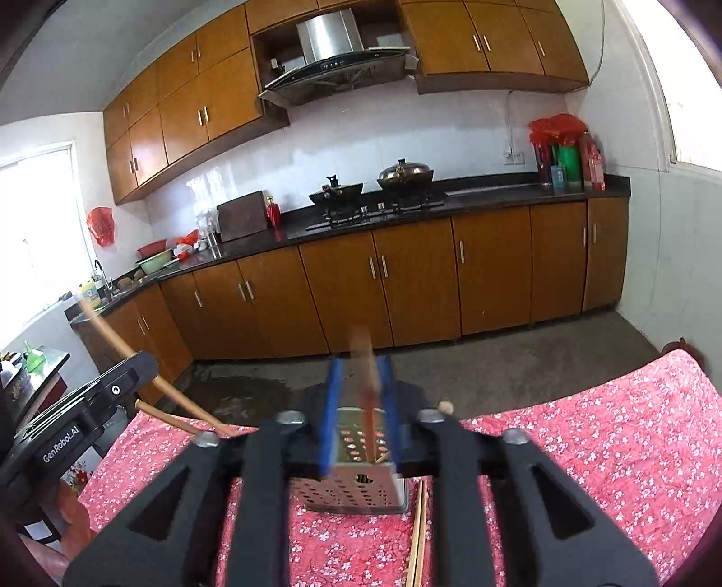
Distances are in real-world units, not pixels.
Please estimate how far pixel (320, 488) lies from pixel (282, 341). Answer: 1.49 m
Distance of pixel (320, 488) from camera < 0.09 m? Answer: No
Need depth of pixel (163, 114) from the camera. Answer: The camera is 1.29 m from pixel (163, 114).
Camera distance of pixel (323, 300)? Answer: Around 1.49 m.
Looking at this photo, what's the depth of pixel (398, 363)? Answer: Roughly 1.50 m.
Need depth of pixel (587, 265) from the camera. Answer: About 1.19 m from the camera.
